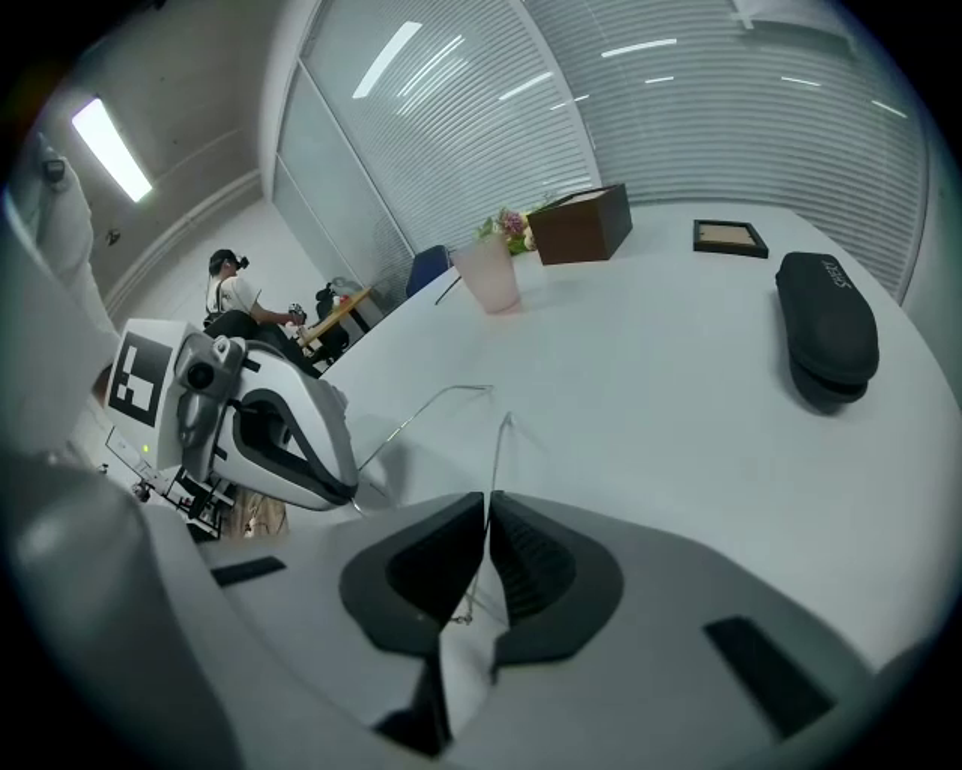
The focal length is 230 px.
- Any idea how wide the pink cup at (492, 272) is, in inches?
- 2.7in or so.
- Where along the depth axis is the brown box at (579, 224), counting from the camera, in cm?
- It's roughly 29.7cm from the lens.
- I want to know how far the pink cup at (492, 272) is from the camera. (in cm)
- Approximately 28.0cm.
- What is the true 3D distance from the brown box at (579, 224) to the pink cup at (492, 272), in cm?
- Somewhere around 17.0cm.
